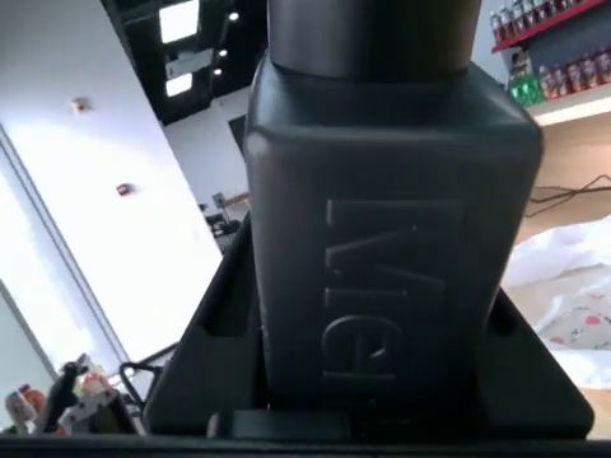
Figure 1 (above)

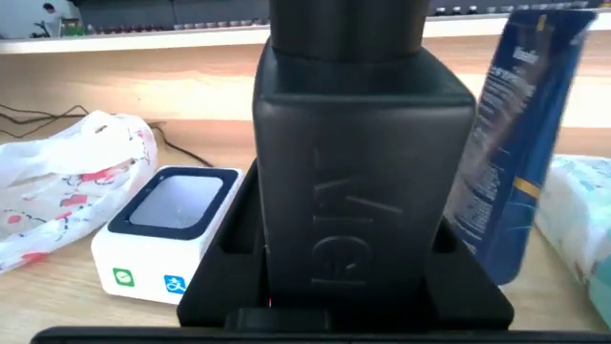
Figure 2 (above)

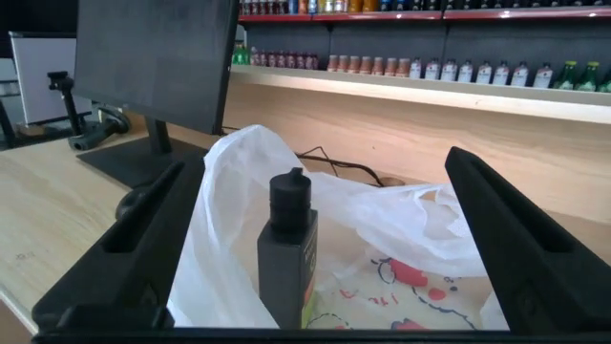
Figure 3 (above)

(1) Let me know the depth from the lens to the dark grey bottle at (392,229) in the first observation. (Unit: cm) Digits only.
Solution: 5
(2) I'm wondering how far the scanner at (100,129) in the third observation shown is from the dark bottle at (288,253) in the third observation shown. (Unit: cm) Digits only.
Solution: 68
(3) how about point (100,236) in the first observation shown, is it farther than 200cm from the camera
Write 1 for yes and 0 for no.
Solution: 1
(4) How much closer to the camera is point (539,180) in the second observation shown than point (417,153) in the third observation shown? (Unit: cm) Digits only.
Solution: 34
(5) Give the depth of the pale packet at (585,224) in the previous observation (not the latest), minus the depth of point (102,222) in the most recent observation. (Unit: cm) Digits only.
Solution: -16
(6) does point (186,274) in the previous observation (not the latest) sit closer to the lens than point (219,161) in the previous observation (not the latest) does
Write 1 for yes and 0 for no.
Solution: 1
